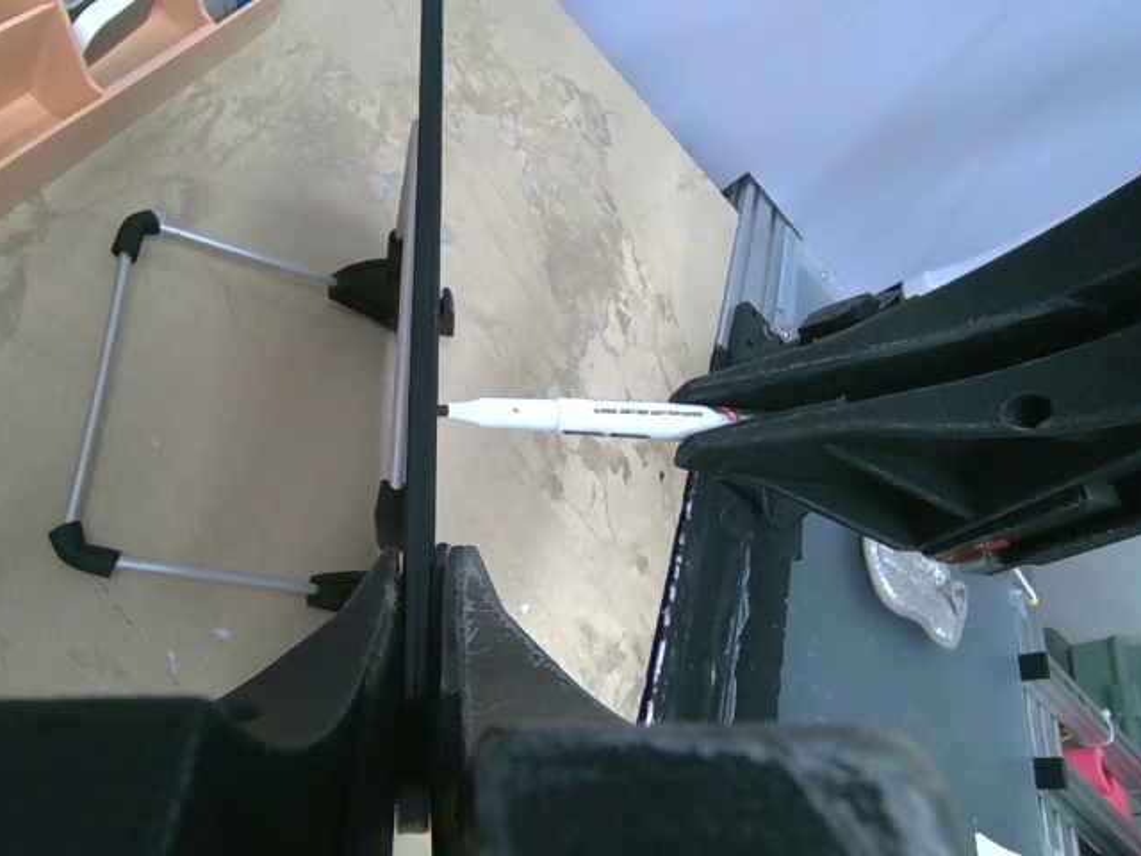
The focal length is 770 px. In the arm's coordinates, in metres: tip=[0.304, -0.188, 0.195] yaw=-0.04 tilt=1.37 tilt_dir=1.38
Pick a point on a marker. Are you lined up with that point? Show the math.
Marker: at (640, 419)
Going straight down, the gripper lands at: (156, 693)
Error right in the image ≈ 0.064 m
Error up in the image ≈ 0.053 m
Image right, in the arm's axes = (cos(yaw), sin(yaw)) = (cos(-0.04), sin(-0.04)) = (0.999, -0.040)
Image up, in the arm's axes = (-sin(yaw), cos(yaw)) = (0.040, 0.999)
Move = error right · image right + error up · image up = 0.064 · (0.999, -0.040) + 0.053 · (0.040, 0.999) = (0.066, 0.050) m
New position = tip + move = (0.304, -0.188) + (0.066, 0.050) = (0.370, -0.138) m
Distance to move = √(0.066² + 0.050²) = 0.083 m
Lined up (within 0.02 m)? 0.083 ≥ 0.02, so no
